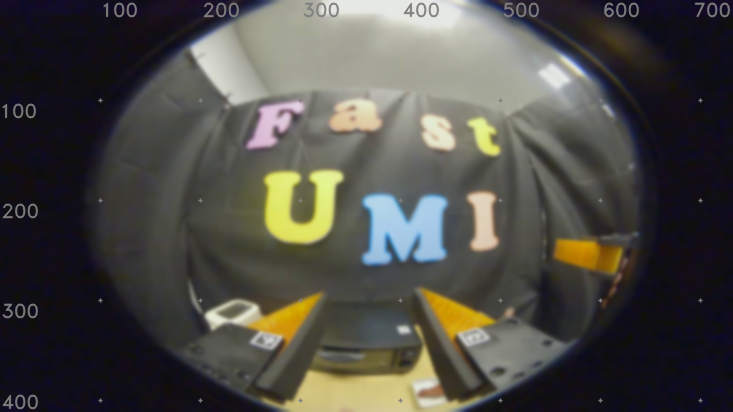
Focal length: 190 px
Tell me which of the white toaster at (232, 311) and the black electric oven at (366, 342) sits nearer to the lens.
black electric oven
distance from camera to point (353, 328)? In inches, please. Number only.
16.2
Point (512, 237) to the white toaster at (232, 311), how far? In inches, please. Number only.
50.5
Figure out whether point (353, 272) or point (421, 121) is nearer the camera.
point (353, 272)
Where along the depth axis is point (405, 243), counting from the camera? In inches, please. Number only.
27.6
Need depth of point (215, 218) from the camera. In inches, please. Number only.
26.1
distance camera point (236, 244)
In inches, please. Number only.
25.9
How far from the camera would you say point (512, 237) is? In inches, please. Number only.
28.0
